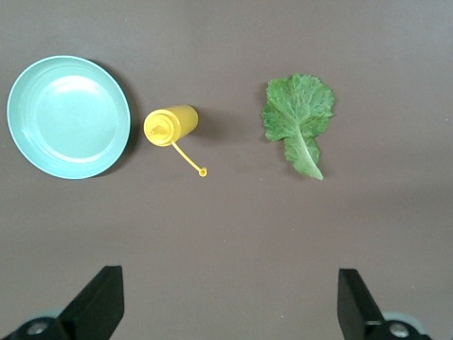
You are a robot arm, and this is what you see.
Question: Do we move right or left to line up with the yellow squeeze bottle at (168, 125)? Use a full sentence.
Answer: With respect to the fingers, the yellow squeeze bottle at (168, 125) is located on the left.

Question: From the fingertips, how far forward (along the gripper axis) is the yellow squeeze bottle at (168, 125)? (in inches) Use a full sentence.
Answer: The along-axis distance from the fingertips to the yellow squeeze bottle at (168, 125) works out to 12 inches.

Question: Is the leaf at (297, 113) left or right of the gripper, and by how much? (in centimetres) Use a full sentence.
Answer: Measured left/right from the fingertips, the leaf at (297, 113) sits 8 centimetres right.

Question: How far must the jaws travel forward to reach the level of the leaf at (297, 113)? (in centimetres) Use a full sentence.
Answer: Projected onto the approach axis, the distance from the fingertips to the leaf at (297, 113) comes to 43 centimetres.

